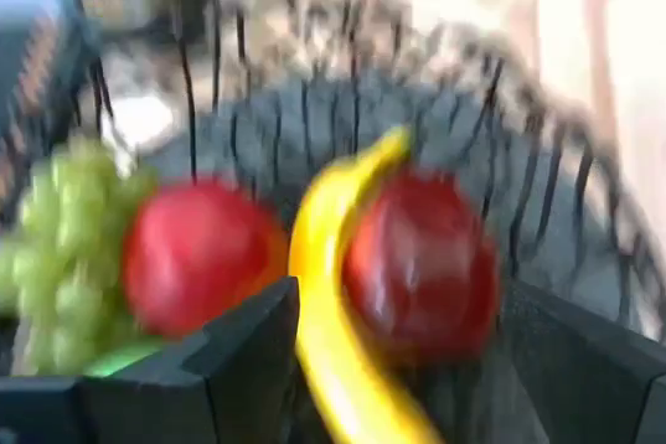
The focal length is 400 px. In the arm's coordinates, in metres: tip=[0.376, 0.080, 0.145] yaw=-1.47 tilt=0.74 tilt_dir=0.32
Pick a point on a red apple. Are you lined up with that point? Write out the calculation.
Red apple: pixel (205, 246)
Spot straight below the gripper: (416, 320)
Error right in the picture ≈ -0.089 m
Error up in the picture ≈ 0.032 m
Picture right, in the arm's axes = (cos(yaw), sin(yaw)) = (cos(-1.47), sin(-1.47)) = (0.101, -0.995)
Picture up, in the arm's axes = (-sin(yaw), cos(yaw)) = (0.995, 0.101)
Move = error right * picture right + error up * picture up = -0.089 * (0.101, -0.995) + 0.032 * (0.995, 0.101) = (0.023, 0.092) m
Target = tip + move = (0.376, 0.080) + (0.023, 0.092) = (0.399, 0.172) m
Length of the move = sqrt(0.023^2 + 0.092^2) = 0.095 m
Lined up (within 0.02 m)? 0.095 >= 0.02, so no
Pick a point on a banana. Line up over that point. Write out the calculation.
Banana: pixel (373, 414)
Spot straight below the gripper: (416, 320)
Error right in the picture ≈ -0.022 m
Error up in the picture ≈ -0.036 m
Picture right, in the arm's axes = (cos(yaw), sin(yaw)) = (cos(-1.47), sin(-1.47)) = (0.101, -0.995)
Picture up, in the arm's axes = (-sin(yaw), cos(yaw)) = (0.995, 0.101)
Move = error right * picture right + error up * picture up = -0.022 * (0.101, -0.995) + (-0.036) * (0.995, 0.101) = (-0.038, 0.018) m
Target = tip + move = (0.376, 0.080) + (-0.038, 0.018) = (0.338, 0.098) m
Length of the move = sqrt((-0.038)^2 + 0.018^2) = 0.042 m
Already lined up (within 0.02 m)? 0.042 >= 0.02, so no
